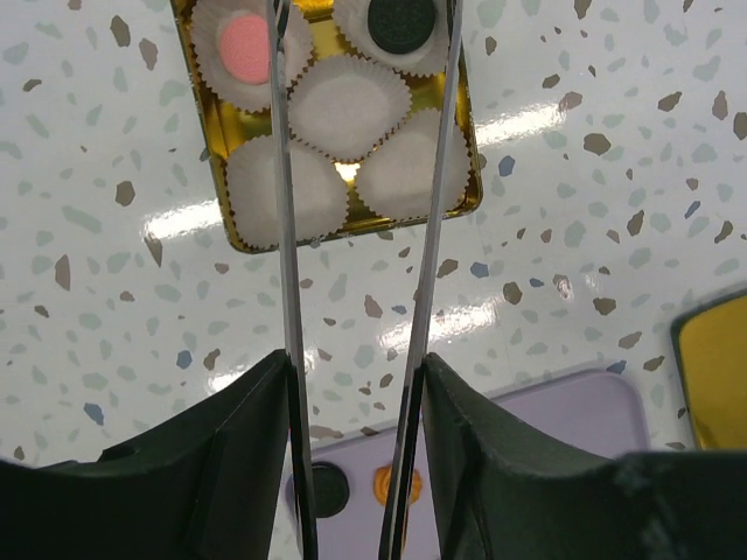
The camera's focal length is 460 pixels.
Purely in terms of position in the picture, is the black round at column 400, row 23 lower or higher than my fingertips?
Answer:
The black round at column 400, row 23 is higher in the picture.
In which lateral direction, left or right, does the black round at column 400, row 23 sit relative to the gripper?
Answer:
Right, judging by the image.
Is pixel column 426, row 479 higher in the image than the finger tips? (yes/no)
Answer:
No.
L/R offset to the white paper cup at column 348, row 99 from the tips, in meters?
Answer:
0.012 meters left, roughly.
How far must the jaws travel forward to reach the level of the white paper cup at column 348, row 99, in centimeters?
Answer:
Looks like 21.6 centimeters.
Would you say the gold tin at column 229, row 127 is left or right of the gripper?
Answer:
Left, as far as I can tell.
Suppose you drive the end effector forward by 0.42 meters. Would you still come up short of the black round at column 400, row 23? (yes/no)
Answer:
No
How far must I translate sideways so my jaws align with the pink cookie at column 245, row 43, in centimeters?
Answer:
About 8.3 centimeters left, I think.
